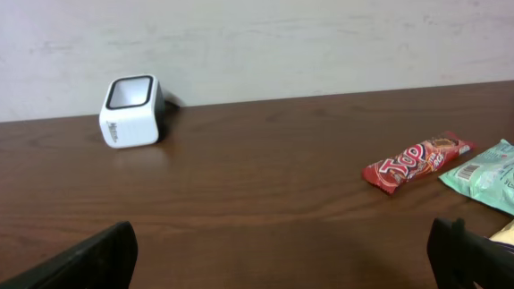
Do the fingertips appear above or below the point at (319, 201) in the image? below
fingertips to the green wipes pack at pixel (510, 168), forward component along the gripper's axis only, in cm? roughly 21 centimetres
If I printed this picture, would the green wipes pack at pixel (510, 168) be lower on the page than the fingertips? no
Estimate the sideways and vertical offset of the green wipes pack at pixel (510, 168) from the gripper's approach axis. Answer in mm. right 264 millimetres; down 92 millimetres
